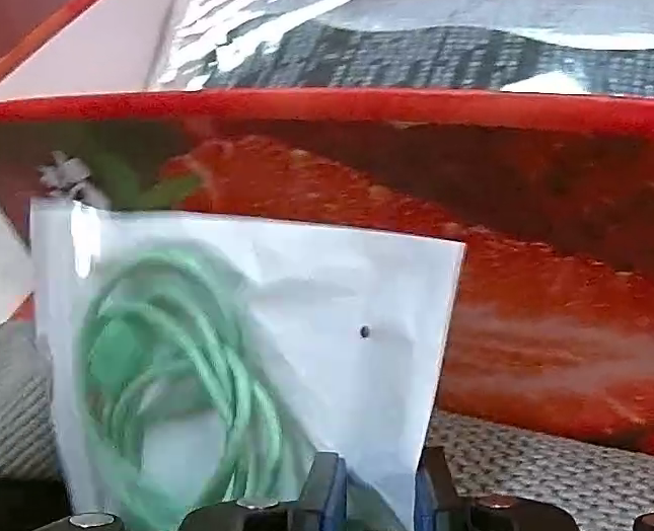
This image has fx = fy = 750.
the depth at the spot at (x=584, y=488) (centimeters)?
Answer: ~17.4 centimeters
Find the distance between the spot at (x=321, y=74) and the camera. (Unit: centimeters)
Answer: ~25.6 centimeters
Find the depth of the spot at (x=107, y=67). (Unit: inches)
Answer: ~11.6 inches
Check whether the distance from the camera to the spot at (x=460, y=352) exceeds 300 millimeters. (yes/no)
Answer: No
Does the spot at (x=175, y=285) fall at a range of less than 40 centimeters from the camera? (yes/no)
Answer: Yes
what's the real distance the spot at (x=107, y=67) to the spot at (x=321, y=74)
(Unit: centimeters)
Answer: ~9.7 centimeters
